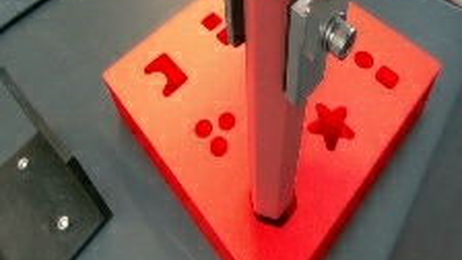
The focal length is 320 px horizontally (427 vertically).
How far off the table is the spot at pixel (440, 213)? 2.7 cm
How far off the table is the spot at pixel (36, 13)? 0.0 cm
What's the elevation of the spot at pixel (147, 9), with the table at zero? 0.0 cm
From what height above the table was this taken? 26.7 cm
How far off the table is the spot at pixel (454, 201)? 3.3 cm
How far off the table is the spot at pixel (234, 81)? 5.0 cm
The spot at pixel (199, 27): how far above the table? 5.0 cm
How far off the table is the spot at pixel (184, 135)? 5.0 cm
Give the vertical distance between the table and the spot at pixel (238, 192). 5.0 cm
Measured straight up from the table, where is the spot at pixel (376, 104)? 4.9 cm
